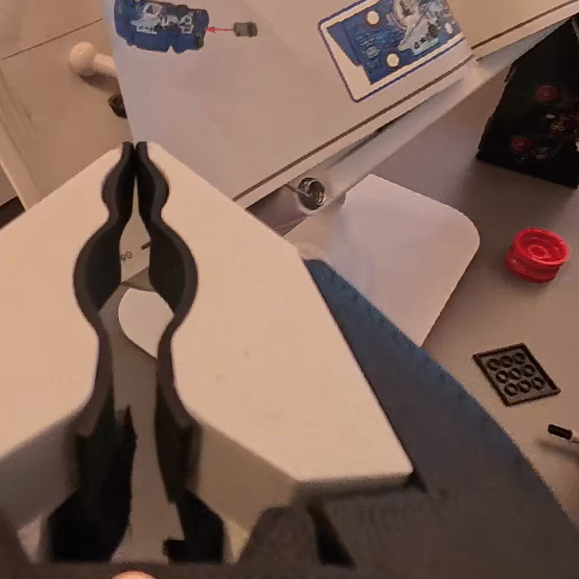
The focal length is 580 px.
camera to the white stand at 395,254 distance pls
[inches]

approx. 16.8 inches

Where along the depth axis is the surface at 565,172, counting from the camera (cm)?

approx. 48.2 centimeters

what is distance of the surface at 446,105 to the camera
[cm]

approx. 24.3 centimeters

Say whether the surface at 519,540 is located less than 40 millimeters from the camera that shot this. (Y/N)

N

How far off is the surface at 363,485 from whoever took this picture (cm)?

approx. 7.1 centimeters

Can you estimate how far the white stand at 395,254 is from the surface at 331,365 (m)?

approx. 0.352 meters

